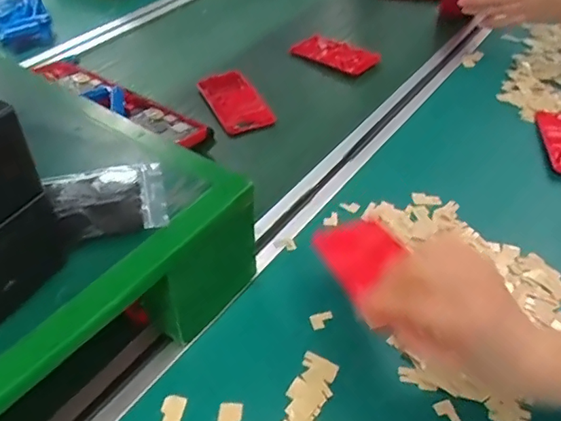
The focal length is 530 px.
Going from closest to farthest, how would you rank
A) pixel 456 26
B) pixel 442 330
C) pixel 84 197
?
pixel 442 330, pixel 84 197, pixel 456 26

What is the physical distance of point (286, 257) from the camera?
1.579 ft

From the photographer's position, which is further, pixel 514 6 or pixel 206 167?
pixel 514 6

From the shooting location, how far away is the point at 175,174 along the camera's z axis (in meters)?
0.389

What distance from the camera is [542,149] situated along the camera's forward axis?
0.598m

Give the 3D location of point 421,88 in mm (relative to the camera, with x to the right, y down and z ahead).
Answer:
(178, -154, 667)

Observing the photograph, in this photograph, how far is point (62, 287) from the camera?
12.49 inches

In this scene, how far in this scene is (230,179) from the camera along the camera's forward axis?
38.8cm

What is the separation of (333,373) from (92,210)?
0.687 ft

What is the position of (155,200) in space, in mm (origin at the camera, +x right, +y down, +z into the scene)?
(-87, -7, 368)

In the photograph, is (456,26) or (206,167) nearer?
(206,167)

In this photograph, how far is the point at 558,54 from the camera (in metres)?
0.765

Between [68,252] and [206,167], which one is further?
[206,167]

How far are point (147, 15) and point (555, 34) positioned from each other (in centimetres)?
63.5

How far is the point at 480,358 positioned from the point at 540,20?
70.4 centimetres

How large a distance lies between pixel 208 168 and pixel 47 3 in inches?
25.70

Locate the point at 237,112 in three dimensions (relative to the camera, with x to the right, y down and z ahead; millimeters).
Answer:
(-51, -117, 629)

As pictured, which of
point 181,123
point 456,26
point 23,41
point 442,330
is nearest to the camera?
point 442,330

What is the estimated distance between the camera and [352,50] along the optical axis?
0.749 meters

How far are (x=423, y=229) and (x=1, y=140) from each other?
0.360m

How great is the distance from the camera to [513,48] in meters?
0.763

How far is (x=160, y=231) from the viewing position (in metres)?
0.349

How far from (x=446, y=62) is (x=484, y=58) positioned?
62mm
